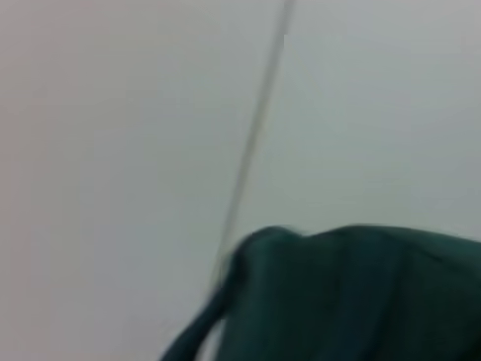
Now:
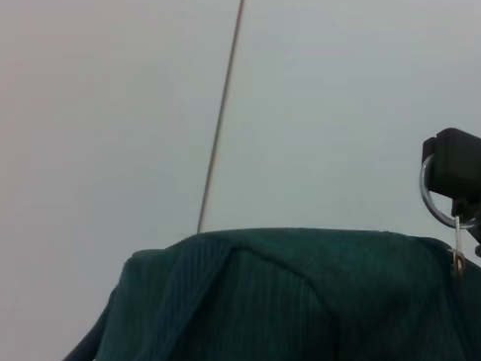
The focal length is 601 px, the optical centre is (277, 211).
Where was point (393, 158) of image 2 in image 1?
[415, 156]
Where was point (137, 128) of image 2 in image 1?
[185, 100]
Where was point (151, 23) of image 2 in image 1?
[209, 3]
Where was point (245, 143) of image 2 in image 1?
[281, 126]
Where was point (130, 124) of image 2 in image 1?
[179, 95]
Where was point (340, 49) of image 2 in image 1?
[379, 48]
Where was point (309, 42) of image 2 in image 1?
[350, 37]
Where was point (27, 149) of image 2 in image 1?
[85, 108]
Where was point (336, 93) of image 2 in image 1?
[370, 88]
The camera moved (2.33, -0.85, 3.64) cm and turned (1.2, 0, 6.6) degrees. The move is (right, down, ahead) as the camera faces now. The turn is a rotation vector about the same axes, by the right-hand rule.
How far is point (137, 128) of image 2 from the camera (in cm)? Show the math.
Same point in image 1: (185, 100)
Lens distortion: small
With the camera's turn undone = (185, 100) rotated by (-1.2, 0, -6.6) degrees = (174, 124)
Disparity in x = 174 − 137 = 37 px
Pixels from centre = 174 − 277 = -103 px
Depth = (focal length × move right − pixels from centre × move ahead) / disparity = (601 × 2.33 − (-103) × 3.64) / 37 = (1400.33 − (-374.92)) / 37 = 1775.25 / 37 = 48.0 cm
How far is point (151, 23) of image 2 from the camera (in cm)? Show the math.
Same point in image 1: (209, 3)
Lens distortion: small
With the camera's turn undone = (209, 3) rotated by (-1.2, 0, -6.6) degrees = (187, 26)
Disparity in x = 187 − 151 = 36 px
Pixels from centre = 187 − 277 = -90 px
Depth = (focal length × move right − pixels from centre × move ahead) / disparity = (601 × 2.33 − (-90) × 3.64) / 36 = (1400.33 − (-327.6)) / 36 = 1727.93 / 36 = 48.0 cm
